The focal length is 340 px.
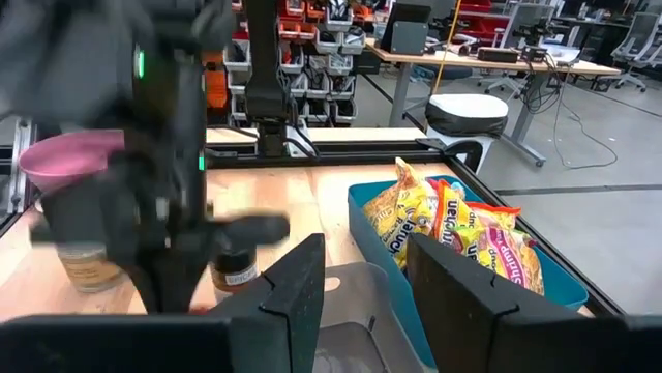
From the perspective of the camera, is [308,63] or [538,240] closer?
[538,240]

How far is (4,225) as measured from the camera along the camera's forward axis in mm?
446

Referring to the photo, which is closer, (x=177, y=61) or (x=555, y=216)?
(x=177, y=61)

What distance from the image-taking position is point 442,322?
0.261ft

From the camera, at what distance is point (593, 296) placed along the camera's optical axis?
1.320 feet

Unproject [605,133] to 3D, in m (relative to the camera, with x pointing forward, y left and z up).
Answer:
(3.601, -2.964, 0.617)

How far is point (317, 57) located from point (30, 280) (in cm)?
213.4

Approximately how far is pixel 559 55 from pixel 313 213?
2.982 m

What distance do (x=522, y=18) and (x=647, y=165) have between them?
181.0 centimetres

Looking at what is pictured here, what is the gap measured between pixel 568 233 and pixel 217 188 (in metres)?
2.209

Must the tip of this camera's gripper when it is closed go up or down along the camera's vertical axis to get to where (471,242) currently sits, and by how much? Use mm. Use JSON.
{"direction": "down", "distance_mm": 38}

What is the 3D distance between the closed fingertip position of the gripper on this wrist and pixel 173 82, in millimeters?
163

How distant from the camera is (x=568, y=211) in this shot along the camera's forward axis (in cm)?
224.2

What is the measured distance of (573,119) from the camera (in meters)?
3.876

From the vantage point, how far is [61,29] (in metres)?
0.150

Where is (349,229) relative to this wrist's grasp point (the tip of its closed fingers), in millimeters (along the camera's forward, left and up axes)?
(387, -13, -40)

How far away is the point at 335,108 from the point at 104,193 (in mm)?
2288

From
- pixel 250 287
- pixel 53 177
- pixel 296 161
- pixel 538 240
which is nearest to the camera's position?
pixel 250 287

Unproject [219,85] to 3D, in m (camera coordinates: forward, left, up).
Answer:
(2.596, 0.884, 0.812)

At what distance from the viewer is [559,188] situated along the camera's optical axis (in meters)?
2.508

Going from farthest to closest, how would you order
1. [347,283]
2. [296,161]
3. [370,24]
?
[370,24]
[296,161]
[347,283]

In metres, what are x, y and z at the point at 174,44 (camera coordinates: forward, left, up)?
(0.198, 0.095, 0.087)

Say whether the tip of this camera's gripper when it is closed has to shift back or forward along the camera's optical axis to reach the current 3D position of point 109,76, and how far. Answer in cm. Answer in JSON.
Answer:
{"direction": "forward", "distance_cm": 4.8}

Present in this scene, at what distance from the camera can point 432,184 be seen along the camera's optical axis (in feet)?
1.444

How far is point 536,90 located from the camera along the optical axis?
271.2cm

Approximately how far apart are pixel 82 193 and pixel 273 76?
0.406m
